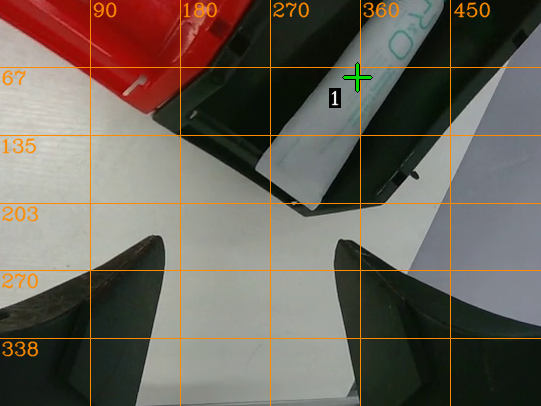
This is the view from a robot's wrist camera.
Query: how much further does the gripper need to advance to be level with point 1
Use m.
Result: Moving straight along its axis, the tool tip reaches the level of point 1 after 0.110 metres.
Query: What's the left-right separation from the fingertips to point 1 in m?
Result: In the left-right direction, point 1 is displaced from the claw by 0.060 metres right.
